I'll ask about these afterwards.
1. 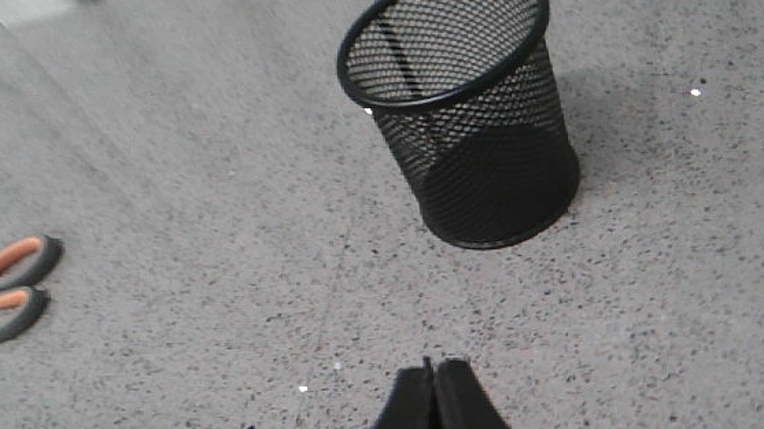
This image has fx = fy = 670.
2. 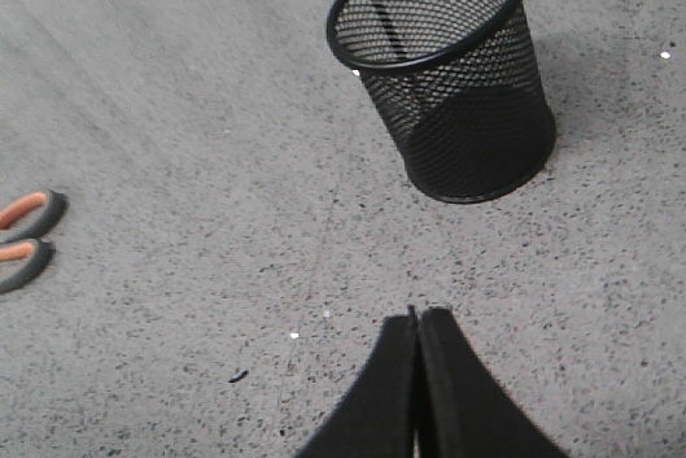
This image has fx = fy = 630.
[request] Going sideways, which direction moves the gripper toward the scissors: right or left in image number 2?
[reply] Left
